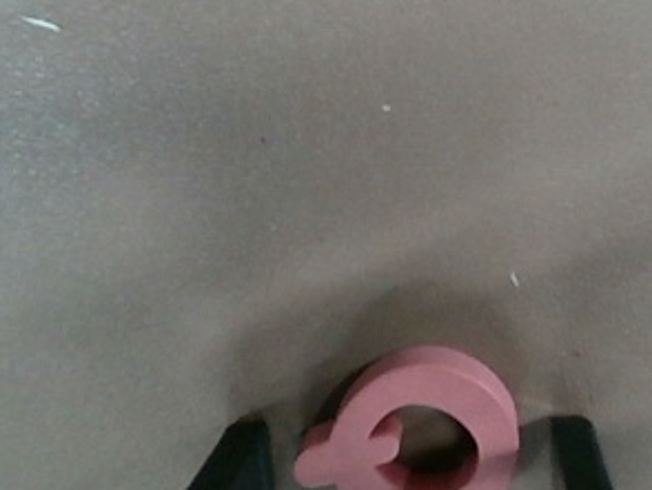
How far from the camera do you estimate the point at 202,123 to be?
0.142 metres

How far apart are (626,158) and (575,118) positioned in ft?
0.036

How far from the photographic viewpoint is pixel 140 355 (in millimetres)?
159

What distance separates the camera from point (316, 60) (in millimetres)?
136

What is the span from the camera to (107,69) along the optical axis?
14.2cm

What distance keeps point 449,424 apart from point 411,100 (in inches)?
2.27

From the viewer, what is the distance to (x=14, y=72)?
14.4cm

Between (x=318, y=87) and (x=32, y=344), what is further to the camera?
(x=32, y=344)

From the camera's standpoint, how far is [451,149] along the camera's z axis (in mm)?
138

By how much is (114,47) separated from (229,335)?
0.052 meters

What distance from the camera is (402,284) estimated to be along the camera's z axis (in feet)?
0.483

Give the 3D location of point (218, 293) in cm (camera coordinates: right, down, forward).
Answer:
(-1.8, 0.8, 15.2)

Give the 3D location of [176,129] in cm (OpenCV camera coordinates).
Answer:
(-2.4, -1.9, 14.4)

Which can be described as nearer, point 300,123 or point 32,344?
point 300,123

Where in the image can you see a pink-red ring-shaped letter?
(429, 409)

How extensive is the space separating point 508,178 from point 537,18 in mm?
26

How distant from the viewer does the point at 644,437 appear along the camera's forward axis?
0.495 feet
